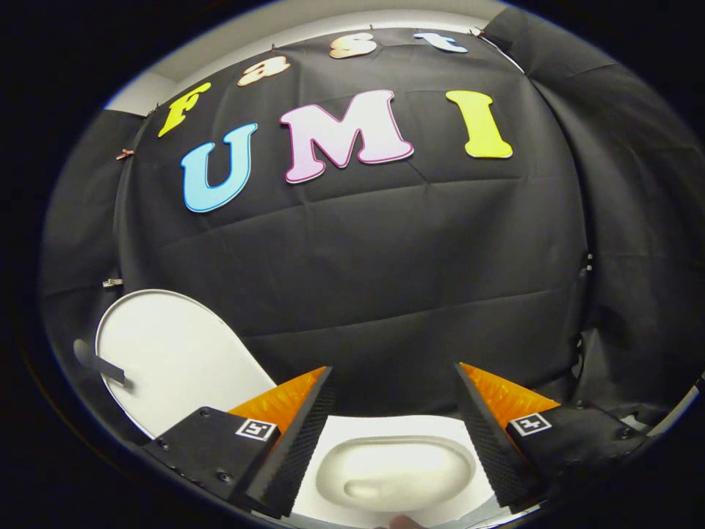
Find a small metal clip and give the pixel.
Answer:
[112, 283]

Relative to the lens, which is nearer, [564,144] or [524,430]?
[524,430]

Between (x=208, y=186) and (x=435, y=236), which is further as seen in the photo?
(x=208, y=186)

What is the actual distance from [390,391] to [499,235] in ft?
2.06

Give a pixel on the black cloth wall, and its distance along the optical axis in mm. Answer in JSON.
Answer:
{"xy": [388, 280], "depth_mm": 614}

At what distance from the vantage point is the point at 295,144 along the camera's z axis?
2.023ft

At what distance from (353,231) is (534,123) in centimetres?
75.0

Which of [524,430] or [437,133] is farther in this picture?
[437,133]

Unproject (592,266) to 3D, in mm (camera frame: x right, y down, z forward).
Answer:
(806, -5, 515)

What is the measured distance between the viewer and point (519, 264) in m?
0.56

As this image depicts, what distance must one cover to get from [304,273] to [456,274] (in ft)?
1.33

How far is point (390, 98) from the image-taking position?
1.835 ft

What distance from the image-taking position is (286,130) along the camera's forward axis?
2.024 ft

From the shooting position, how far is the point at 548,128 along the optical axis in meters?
0.48

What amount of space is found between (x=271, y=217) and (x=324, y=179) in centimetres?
18.8

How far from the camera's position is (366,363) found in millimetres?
640

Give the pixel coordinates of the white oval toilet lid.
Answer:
[174, 360]

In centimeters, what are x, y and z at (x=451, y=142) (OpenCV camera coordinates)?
(25.9, -40.0, 55.6)

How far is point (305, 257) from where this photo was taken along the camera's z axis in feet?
2.08

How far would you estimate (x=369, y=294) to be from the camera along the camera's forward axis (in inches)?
24.49
